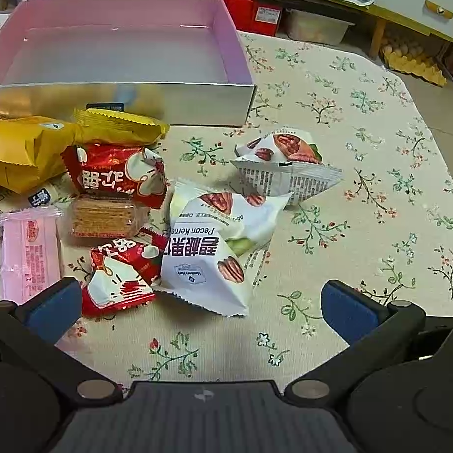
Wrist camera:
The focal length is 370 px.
Operator: Sliding a ruler held flat across the picture from its bottom edge upward, which of the red packet at (x=106, y=169) or the pink packet at (x=29, y=265) does the ruler reach first?
Robot: the pink packet
Operator: Looking at a see-through print of this image from behind, is the pink packet at (x=29, y=265) to the left or right of the red packet at (x=106, y=169)?
Robot: right
Operator: After rotating the frame by 180°, which direction from the red packet at (x=106, y=169), right or left, would you look to find the pink packet at (x=29, y=265)?
Robot: right
Operator: Of the two sideways gaps around the yellow bag at (x=16, y=153), is the gap to the left border the larger one?
Robot: no
